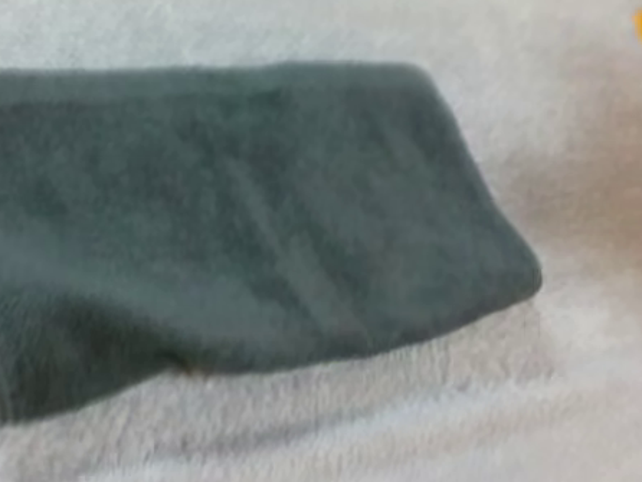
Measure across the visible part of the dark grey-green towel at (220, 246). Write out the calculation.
True size ≈ 12.7 cm
Endpoints: (187, 69), (244, 371)
Apparent size = √((244 − 187)² + (371 − 69)²) = 307 px
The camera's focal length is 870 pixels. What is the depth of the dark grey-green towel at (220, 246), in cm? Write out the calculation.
Distance from the camera = focal length × true size / apparent size = 870 × 12.7 / 307 = 36.0 cm
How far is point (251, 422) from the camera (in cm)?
33.6
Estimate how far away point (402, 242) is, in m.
0.394
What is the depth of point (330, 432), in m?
0.354
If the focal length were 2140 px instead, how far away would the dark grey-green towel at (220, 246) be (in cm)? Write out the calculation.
Distance from the camera = focal length × true size / apparent size = 2140 × 12.7 / 307 = 88.5 cm
